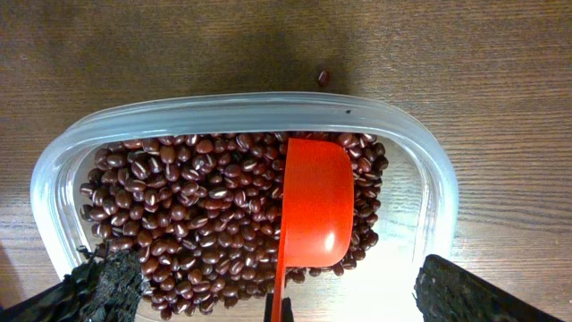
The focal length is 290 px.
The hand-frame displacement from the fingertips to the bright orange-red plastic scoop near (318,177) is 0.014 meters to the right, 0.018 meters up and 0.029 meters forward.
